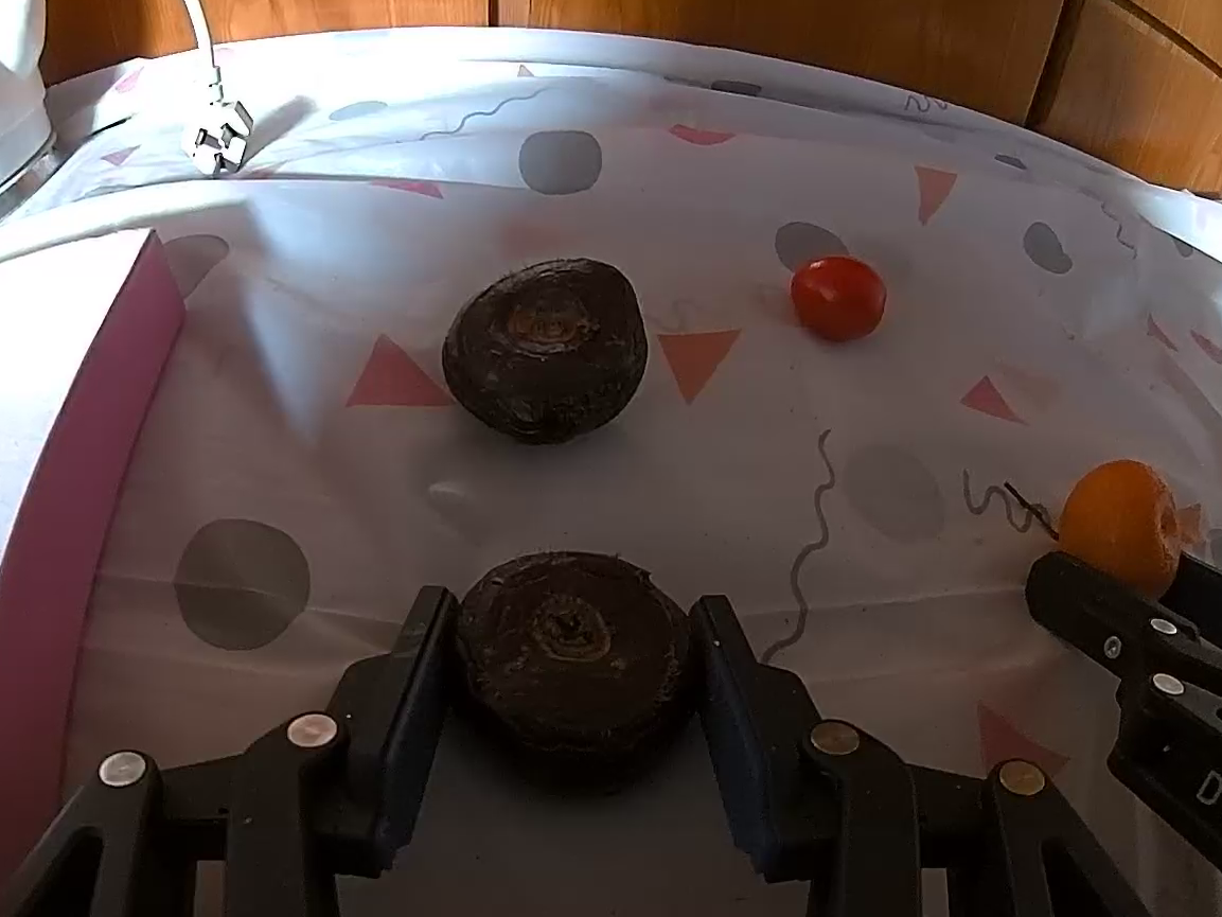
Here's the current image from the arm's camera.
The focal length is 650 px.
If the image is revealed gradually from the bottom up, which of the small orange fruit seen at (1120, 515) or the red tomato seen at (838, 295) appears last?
the red tomato
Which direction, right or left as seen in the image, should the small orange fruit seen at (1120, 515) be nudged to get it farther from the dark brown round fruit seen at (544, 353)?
right
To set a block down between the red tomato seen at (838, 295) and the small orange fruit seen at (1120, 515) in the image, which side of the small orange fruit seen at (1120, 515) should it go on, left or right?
left
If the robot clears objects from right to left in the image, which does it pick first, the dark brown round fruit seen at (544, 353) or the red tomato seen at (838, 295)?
the red tomato
